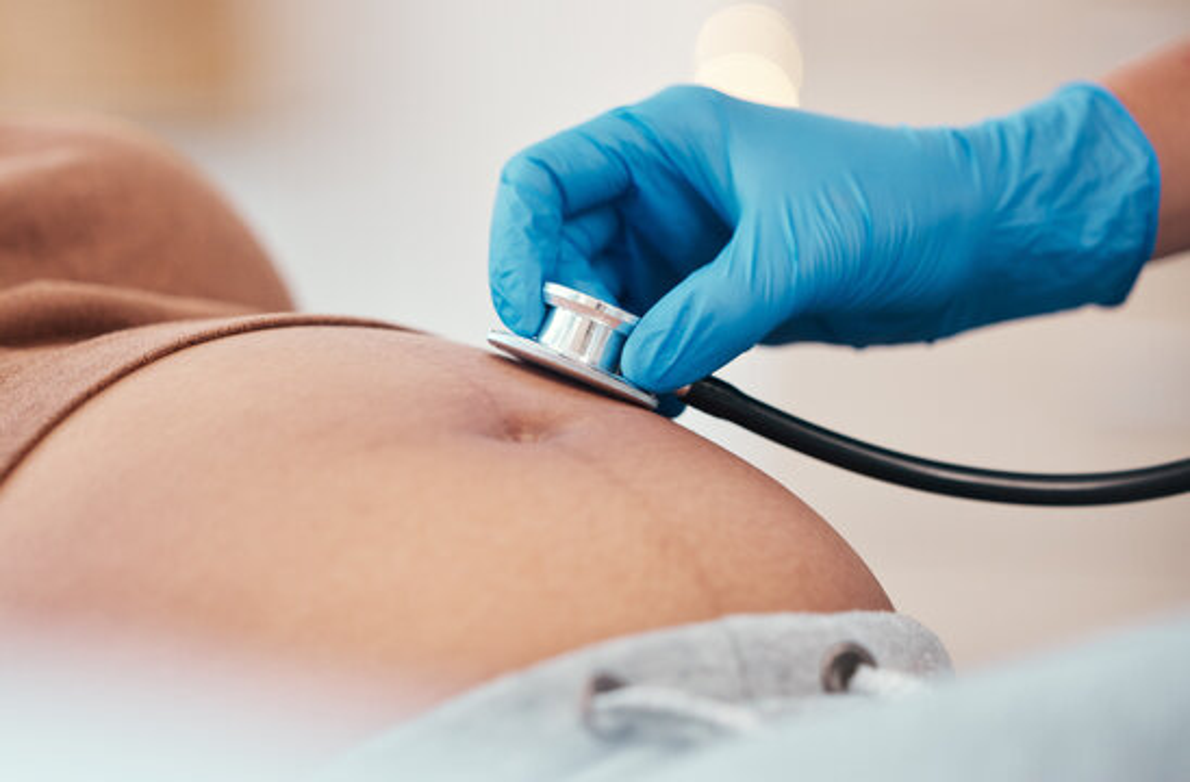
[INFO] length estimate for the stethoscope chestpiece: 1.6 in
[INFO] camera-to-blue latex glove distance: 15.2 in
